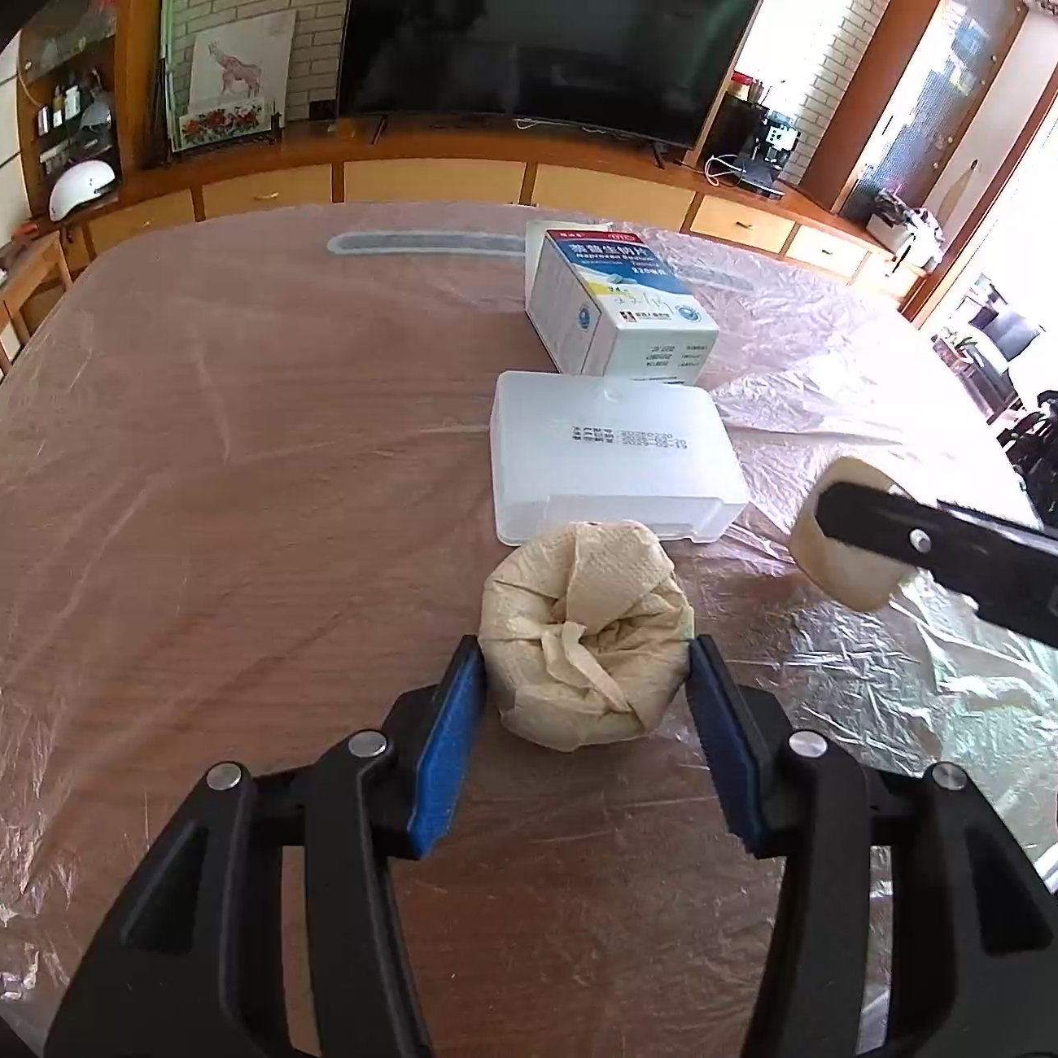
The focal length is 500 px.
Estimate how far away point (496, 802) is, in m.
0.111
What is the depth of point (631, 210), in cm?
136.4
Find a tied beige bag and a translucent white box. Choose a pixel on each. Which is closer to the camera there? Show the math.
Tied beige bag: pixel (587, 618), depth ≈ 11.2 cm
Translucent white box: pixel (578, 446), depth ≈ 14.9 cm
Depths: 11.2 < 14.9
Answer: tied beige bag
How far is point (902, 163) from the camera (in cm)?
146.2
